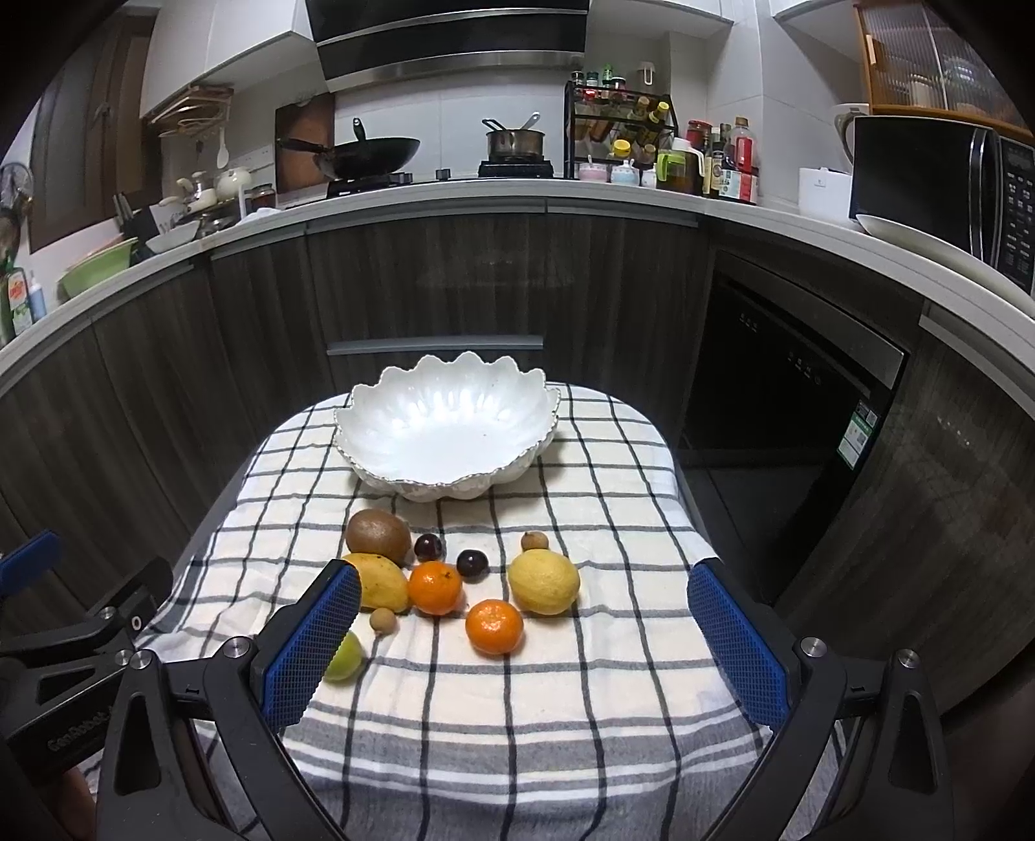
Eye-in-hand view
### Suppose the wok located at (379, 156) and the lemon located at (544, 579) were aligned directly in front of the lens, one behind the other. Which would be hidden, the lemon located at (544, 579) or the wok located at (379, 156)?
Options: the lemon | the wok
the wok

### Hit the green fruit located at (347, 658) from its left side, as seen in the image: would it move toward the picture's middle?
Options: yes | no
yes

### If I tell someone to run a cable straight from the camera to one object, which needs less cable, the wok located at (379, 156) or the kiwi located at (375, 532)?
Options: the wok | the kiwi
the kiwi

